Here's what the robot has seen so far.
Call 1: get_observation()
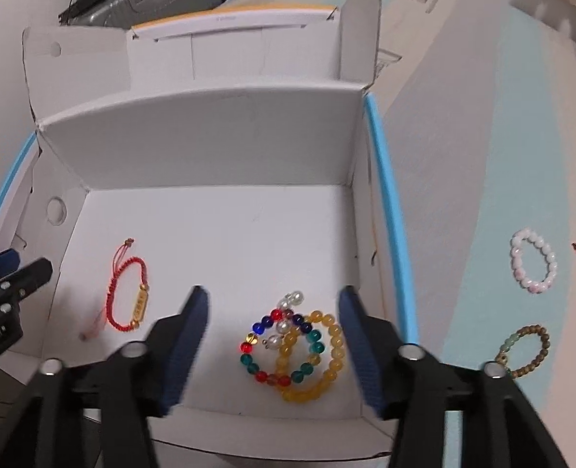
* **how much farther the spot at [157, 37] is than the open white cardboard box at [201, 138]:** 4.4 inches
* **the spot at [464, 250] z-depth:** 10.0 inches
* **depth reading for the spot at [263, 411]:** 8.0 inches
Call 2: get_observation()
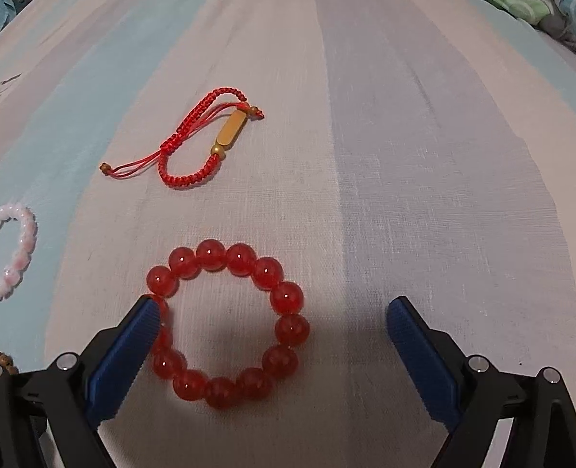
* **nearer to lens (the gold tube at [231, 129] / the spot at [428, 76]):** the gold tube at [231, 129]
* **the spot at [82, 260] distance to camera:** 5.1 inches
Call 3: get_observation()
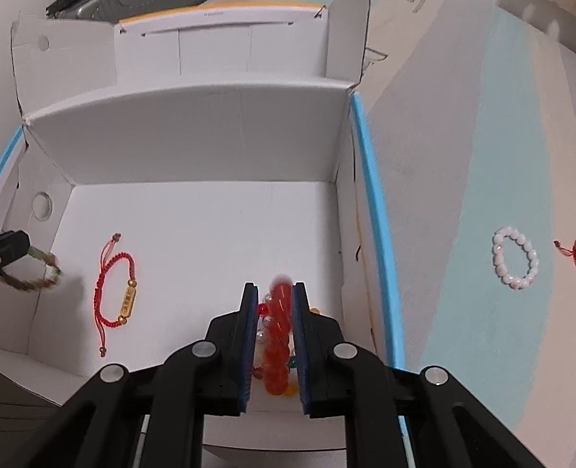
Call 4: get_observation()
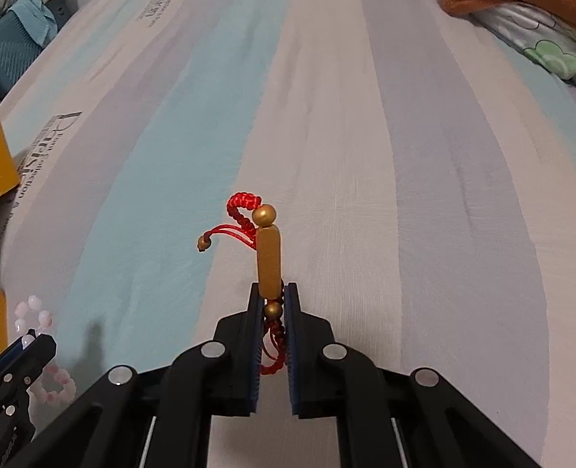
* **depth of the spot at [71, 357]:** 7.9 inches
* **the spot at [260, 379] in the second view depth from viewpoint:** 4.0 inches
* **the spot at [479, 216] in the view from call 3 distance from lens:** 11.2 inches
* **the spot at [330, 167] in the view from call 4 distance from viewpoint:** 10.8 inches
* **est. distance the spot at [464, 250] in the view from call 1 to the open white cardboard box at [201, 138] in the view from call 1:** 10.6 inches
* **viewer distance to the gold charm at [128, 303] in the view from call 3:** 9.5 inches
